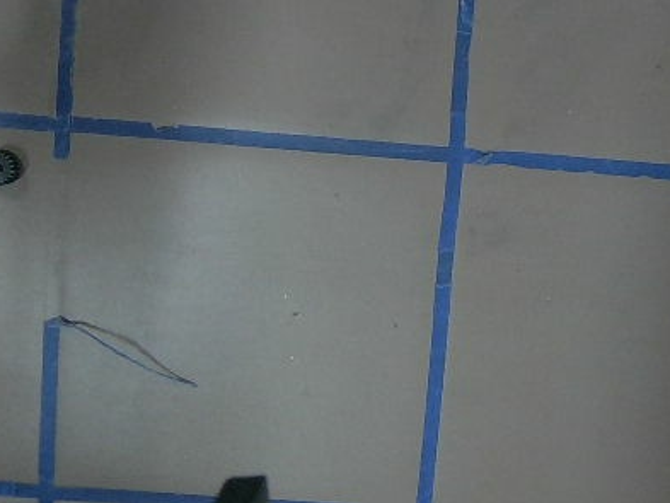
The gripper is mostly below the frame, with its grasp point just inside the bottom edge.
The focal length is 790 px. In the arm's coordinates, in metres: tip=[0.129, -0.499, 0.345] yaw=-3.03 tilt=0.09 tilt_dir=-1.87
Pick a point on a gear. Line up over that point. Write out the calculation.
Gear: at (2, 166)
Where the gripper would land: (447, 281)
Gap right in the picture ~ -0.276 m
Gap up in the picture ~ 0.079 m
Picture right, in the arm's axes = (cos(yaw), sin(yaw)) = (cos(-3.03), sin(-3.03)) = (-0.994, -0.111)
Picture up, in the arm's axes = (-sin(yaw), cos(yaw)) = (0.111, -0.994)
Move = gap right * picture right + gap up * picture up = -0.276 * (-0.994, -0.111) + 0.079 * (0.111, -0.994) = (0.283, -0.048) m
Target = tip + move = (0.129, -0.499) + (0.283, -0.048) = (0.412, -0.547) m
Distance to move = sqrt(0.283**2 + (-0.048)**2) = 0.287 m
Lined up to begin with (within 0.02 m)? 0.287 >= 0.02, so no
